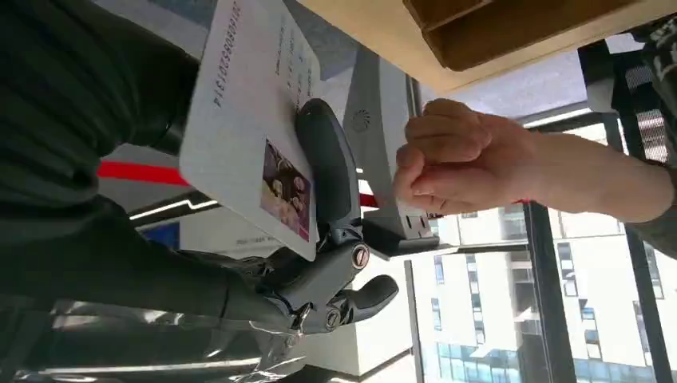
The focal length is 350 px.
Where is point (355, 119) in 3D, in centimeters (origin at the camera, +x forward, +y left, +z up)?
(133.3, -6.4, 28.8)

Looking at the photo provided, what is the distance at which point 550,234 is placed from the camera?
2.79 m

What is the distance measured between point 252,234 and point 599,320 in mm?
3134

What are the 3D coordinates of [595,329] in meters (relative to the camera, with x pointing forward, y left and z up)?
(2.613, -1.958, -1.042)

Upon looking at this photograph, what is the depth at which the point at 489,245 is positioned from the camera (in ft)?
10.39

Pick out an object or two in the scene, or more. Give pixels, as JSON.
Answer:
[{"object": "card", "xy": [243, 128]}]

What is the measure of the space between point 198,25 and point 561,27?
1.66 m

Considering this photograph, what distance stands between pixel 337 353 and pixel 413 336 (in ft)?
2.97

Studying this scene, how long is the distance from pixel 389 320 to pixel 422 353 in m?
0.63

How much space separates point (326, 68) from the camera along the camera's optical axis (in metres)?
1.89

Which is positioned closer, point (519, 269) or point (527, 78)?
point (527, 78)

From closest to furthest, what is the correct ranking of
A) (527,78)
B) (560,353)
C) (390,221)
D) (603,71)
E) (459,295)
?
1. (603,71)
2. (390,221)
3. (527,78)
4. (560,353)
5. (459,295)

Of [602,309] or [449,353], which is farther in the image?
[449,353]

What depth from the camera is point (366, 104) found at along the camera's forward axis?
1.30 m

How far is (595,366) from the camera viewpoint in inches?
102.15

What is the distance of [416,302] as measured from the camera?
11.570 ft

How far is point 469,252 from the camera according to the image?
3.27m

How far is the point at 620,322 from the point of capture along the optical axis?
8.296 feet
